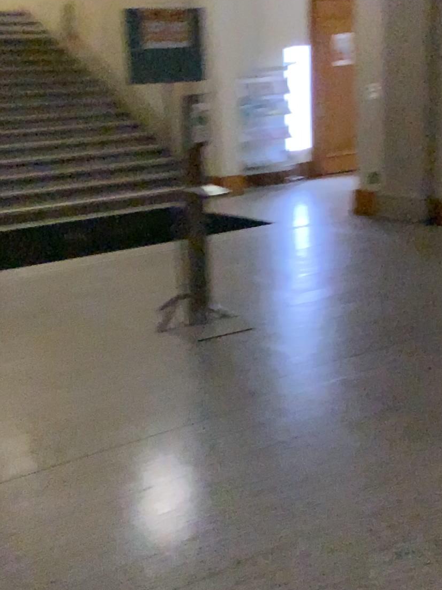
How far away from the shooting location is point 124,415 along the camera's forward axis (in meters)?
3.78

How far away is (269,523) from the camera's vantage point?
279 cm

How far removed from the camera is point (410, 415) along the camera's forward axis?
11.9ft

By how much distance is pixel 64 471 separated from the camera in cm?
323

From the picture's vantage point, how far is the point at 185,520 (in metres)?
2.83

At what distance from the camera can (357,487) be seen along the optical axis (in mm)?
3016

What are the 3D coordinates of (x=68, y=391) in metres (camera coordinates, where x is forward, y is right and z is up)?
(4.11, -0.74, -0.47)

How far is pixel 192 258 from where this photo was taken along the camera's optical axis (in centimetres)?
499

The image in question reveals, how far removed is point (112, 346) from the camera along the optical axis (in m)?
4.76

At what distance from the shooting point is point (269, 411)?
12.3 ft
